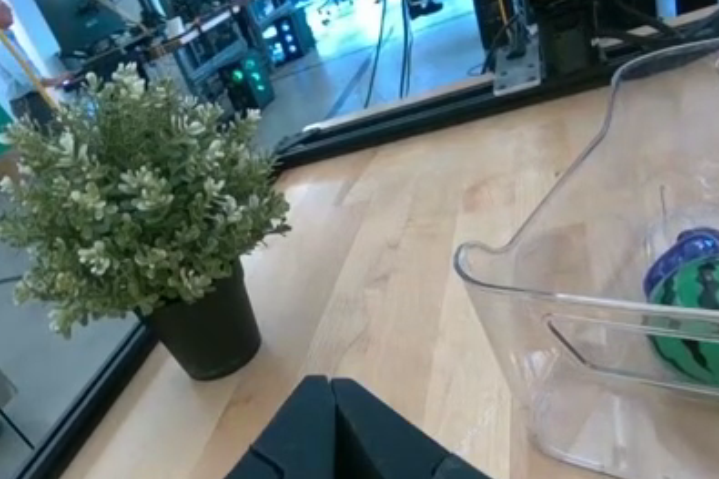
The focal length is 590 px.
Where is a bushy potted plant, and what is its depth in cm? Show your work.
Pixel: (141, 192)
Edges: (105, 316), (179, 89)
Size in pixels = √((179 − 105)² + (316 − 89)²) = 239 px
Physical size ≈ 14.4 cm
Depth = focal length × physical size ÷ size in pixels = 590 × 14.4 ÷ 239 = 35.5 cm
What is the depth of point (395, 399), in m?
0.36
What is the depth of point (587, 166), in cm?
33.0
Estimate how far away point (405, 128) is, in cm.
73.4
